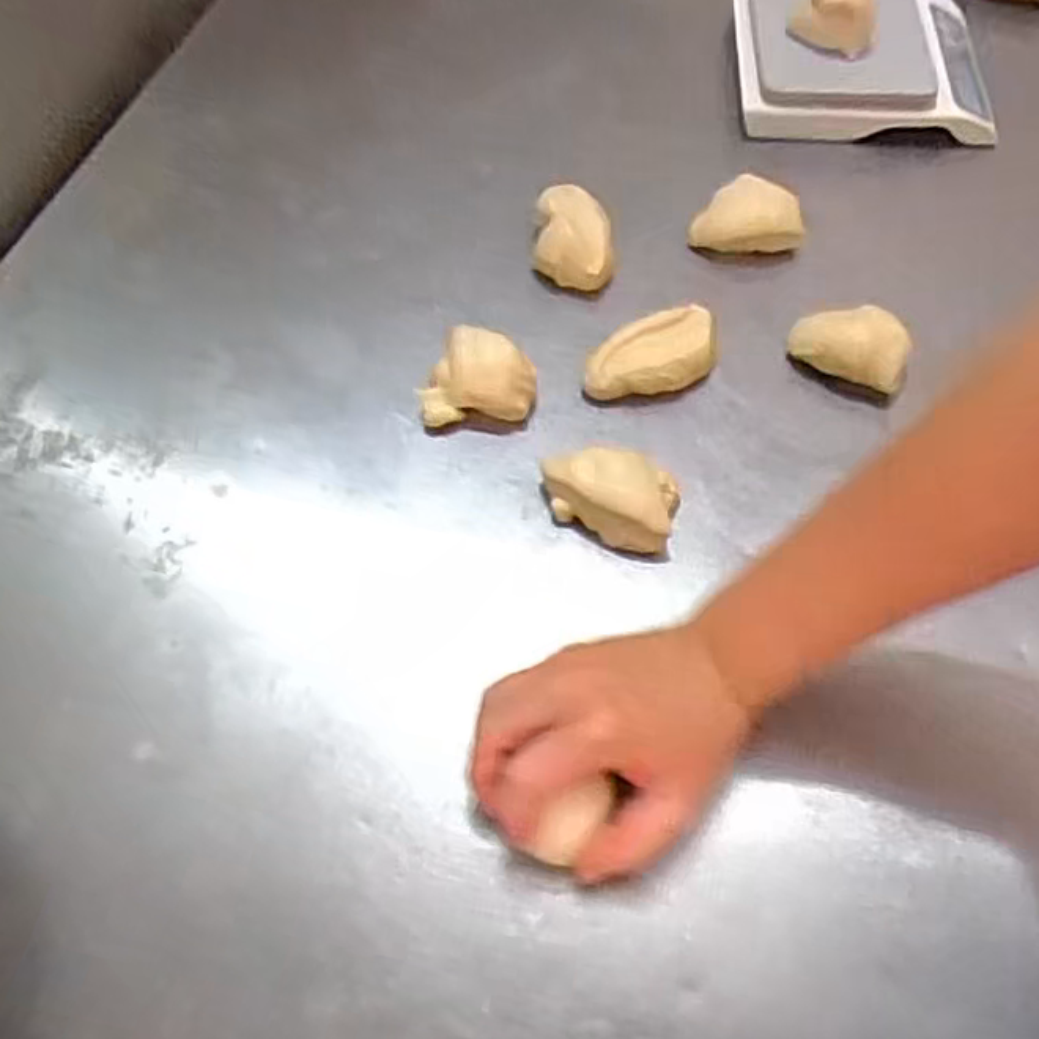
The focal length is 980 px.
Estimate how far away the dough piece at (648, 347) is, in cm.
59.4
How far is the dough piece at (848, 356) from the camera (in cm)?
58.8
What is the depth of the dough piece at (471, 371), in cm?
58.7
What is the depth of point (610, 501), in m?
0.52
